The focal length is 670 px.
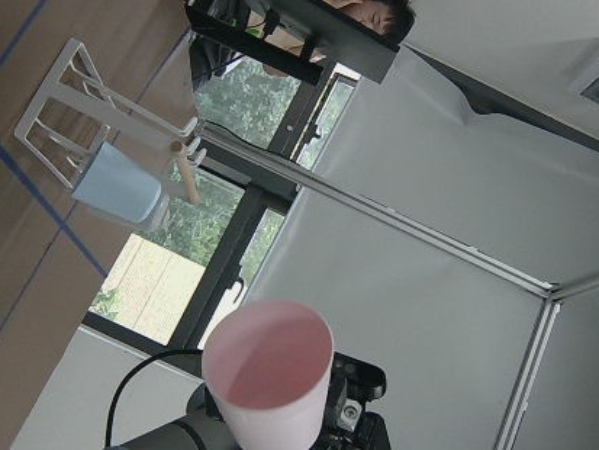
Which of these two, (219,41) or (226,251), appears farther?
(226,251)

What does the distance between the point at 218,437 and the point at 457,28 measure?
2.545 metres

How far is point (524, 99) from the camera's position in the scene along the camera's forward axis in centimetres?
307.7

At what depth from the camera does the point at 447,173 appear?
3.035 metres

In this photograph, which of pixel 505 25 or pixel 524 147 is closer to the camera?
pixel 505 25

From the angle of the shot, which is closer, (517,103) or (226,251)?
(226,251)

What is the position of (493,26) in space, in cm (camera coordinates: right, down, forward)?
(79.0, -80.6, 272.4)

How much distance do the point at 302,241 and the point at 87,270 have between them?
1612mm

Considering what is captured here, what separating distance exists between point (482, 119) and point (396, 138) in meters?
0.420

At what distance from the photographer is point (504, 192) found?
9.929 ft

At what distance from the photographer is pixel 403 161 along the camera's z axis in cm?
304.0

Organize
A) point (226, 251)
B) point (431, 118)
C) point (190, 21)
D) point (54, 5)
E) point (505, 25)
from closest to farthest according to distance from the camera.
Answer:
point (54, 5) < point (190, 21) < point (505, 25) < point (226, 251) < point (431, 118)

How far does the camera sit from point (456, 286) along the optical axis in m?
2.821

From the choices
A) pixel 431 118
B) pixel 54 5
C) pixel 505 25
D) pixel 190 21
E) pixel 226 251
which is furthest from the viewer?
pixel 431 118

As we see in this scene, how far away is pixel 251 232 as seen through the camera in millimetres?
2950

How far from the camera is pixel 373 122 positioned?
308.1 cm

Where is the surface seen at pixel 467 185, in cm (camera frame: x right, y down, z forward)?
(76.3, -18.1, 302.6)

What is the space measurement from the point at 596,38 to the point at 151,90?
198.8 cm

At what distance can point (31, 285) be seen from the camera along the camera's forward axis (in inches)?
40.66

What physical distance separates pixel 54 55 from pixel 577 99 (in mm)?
2608

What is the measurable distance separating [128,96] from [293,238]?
5.923ft

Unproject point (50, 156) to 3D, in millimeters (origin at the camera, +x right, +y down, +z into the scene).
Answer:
(-316, -87, 882)

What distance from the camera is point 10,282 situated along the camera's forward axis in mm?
955
